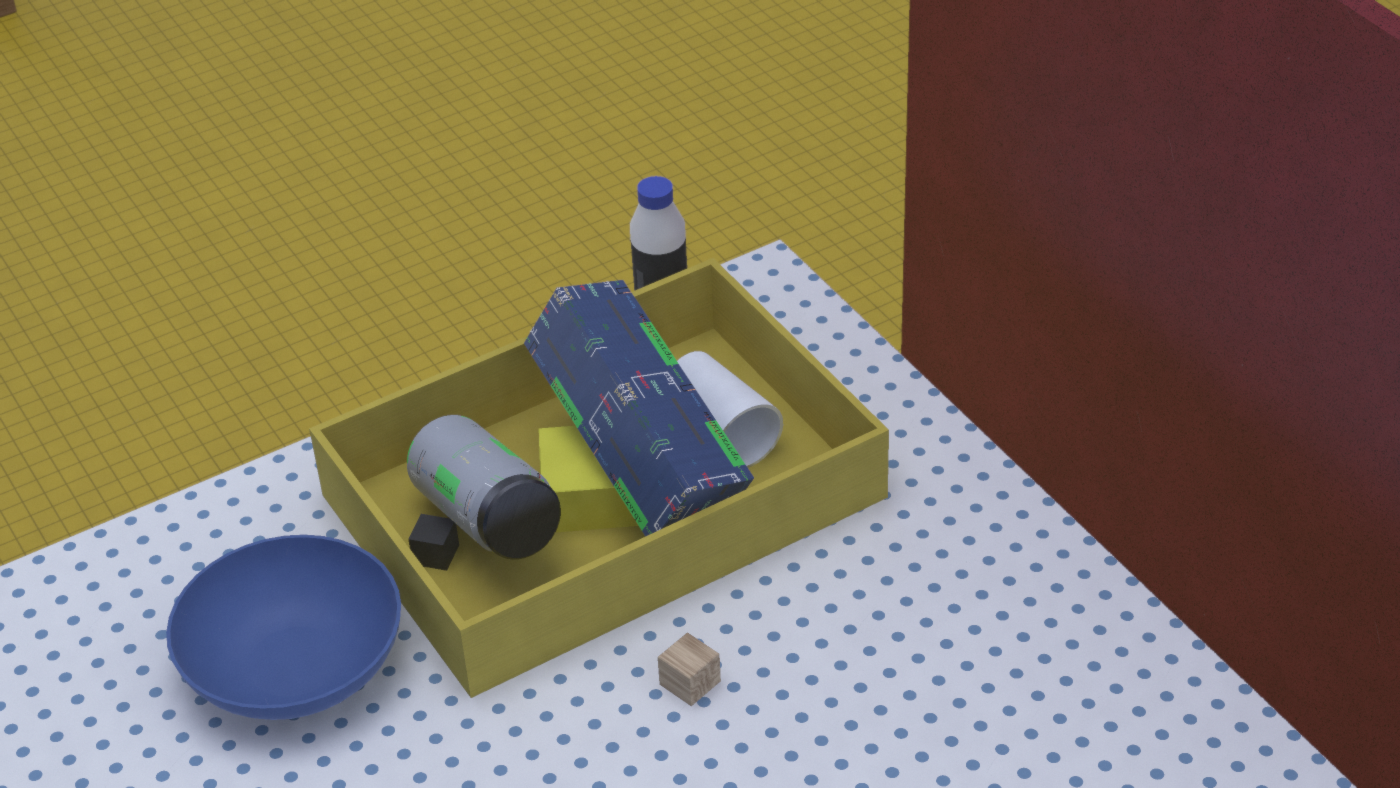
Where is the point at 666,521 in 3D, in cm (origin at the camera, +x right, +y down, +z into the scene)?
(-2.5, 9.7, 183.5)

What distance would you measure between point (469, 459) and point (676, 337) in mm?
295

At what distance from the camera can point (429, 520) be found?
6.227 feet

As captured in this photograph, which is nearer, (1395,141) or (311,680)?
(1395,141)

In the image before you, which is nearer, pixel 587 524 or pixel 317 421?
pixel 587 524

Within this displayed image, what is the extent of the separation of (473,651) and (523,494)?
12.6cm

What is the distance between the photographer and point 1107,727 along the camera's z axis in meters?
1.758

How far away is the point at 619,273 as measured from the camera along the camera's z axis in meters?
3.202

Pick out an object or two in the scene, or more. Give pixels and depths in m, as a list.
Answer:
- cube (434,541): 1.881 m

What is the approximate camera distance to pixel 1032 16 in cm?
196.3

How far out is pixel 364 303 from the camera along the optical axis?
3176 mm

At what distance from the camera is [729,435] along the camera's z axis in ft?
6.527

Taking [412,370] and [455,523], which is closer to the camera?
[455,523]

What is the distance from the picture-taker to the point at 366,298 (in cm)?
318.4

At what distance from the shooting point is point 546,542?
184.0cm

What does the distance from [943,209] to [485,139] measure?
1346 millimetres

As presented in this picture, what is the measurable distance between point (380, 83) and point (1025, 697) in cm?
202.4

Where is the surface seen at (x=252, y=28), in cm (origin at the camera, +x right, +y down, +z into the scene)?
(-68.2, -55.7, 367.2)
